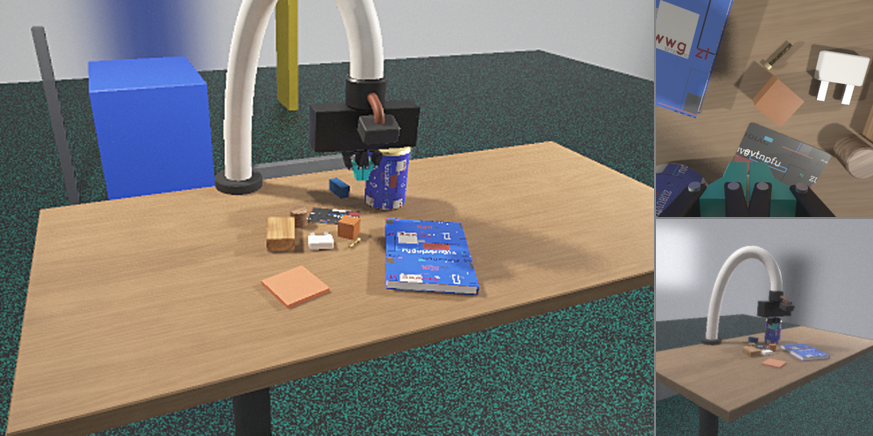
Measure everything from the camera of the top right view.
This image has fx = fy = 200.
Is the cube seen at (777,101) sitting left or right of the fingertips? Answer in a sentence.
With the gripper as reference, the cube seen at (777,101) sits to the right.

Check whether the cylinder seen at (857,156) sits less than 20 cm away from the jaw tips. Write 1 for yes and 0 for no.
1

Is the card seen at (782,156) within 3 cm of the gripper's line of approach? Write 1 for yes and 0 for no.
0

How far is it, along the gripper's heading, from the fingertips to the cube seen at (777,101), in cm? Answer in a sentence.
Looking down the gripper's axis, the fingertips are behind the cube seen at (777,101) by 6.0 cm.

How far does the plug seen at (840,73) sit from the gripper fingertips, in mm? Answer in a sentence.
Measured from the fingertips, the plug seen at (840,73) is 115 mm away.

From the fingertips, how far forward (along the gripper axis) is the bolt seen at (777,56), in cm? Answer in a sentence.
Looking down the gripper's axis, the fingertips are behind the bolt seen at (777,56) by 8.3 cm.

